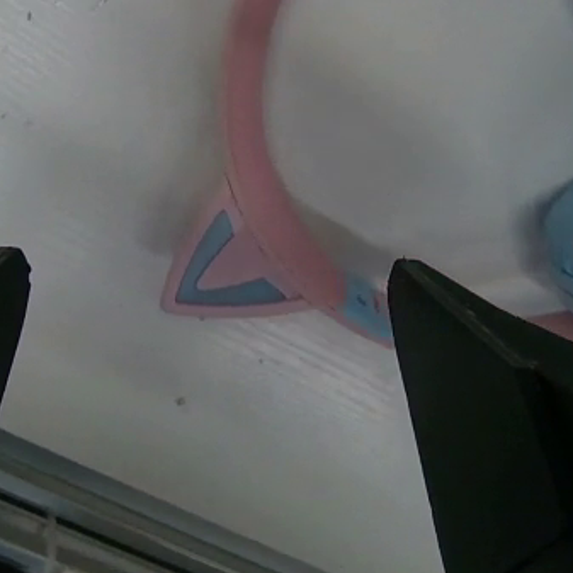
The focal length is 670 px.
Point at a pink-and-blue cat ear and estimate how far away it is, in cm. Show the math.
Location: (221, 276)
Edge pixels: (169, 310), (259, 249)
Size in pixels = √((259 - 169)² + (310 - 249)²) = 109 px
True size ≈ 3.7 cm
Depth = focal length × true size / size in pixels = 670 × 3.7 / 109 = 22.7 cm
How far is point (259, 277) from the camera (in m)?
0.222
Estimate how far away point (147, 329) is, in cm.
25.0
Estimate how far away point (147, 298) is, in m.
0.246
